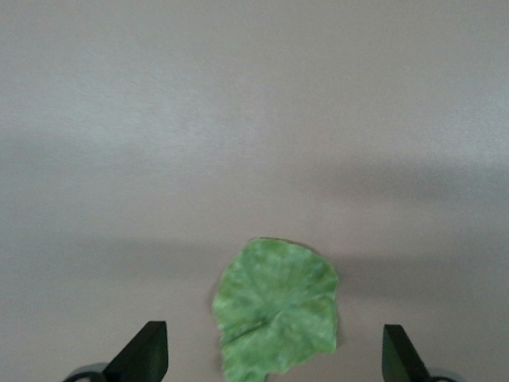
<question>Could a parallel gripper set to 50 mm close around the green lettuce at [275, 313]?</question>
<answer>No.</answer>
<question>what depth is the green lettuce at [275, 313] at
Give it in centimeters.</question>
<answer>29.9</answer>
